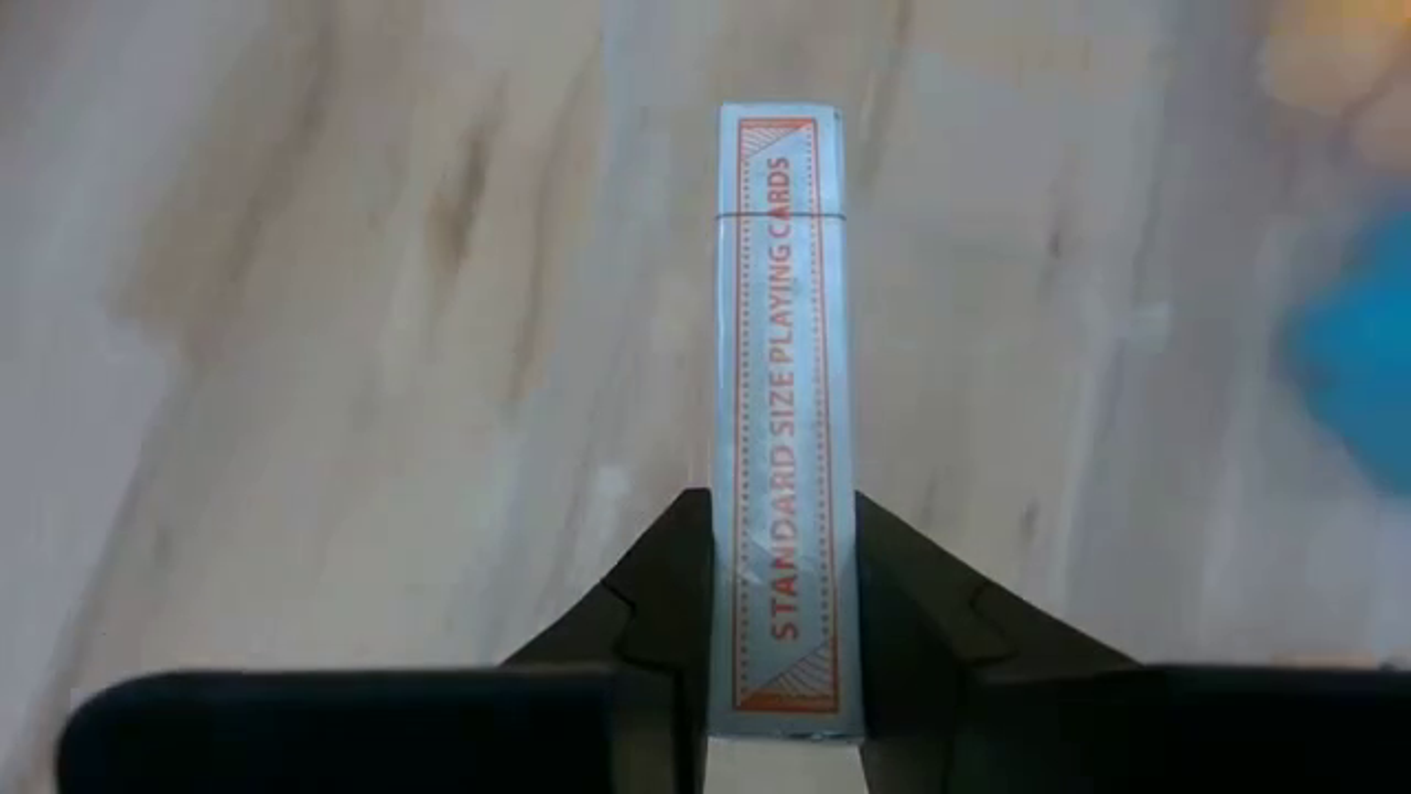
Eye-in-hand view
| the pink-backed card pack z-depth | 9 centimeters |
